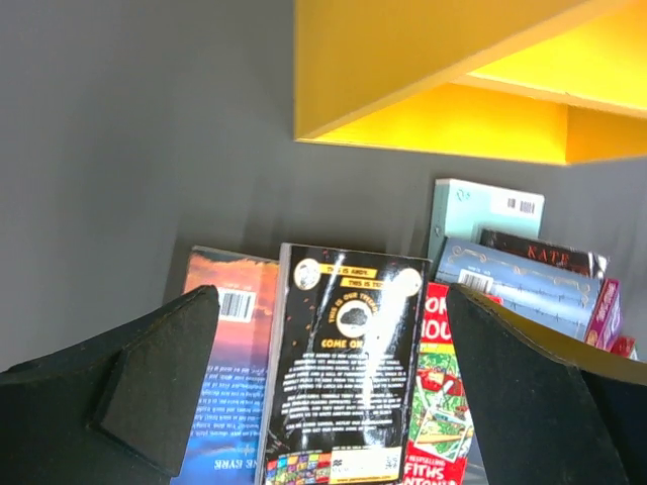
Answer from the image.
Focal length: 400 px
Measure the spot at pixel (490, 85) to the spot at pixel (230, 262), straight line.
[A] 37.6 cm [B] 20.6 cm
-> [B]
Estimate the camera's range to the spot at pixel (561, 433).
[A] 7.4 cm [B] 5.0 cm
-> [A]
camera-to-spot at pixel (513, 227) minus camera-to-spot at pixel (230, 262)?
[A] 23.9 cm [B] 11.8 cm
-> [B]
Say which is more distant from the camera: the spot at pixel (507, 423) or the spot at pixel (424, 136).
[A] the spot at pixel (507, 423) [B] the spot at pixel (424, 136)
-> [B]
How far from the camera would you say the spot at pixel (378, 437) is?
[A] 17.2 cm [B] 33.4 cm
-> [B]
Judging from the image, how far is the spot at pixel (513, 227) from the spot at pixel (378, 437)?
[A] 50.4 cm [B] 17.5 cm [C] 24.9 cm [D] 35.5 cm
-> [C]
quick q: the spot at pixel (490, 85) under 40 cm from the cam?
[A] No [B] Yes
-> [B]
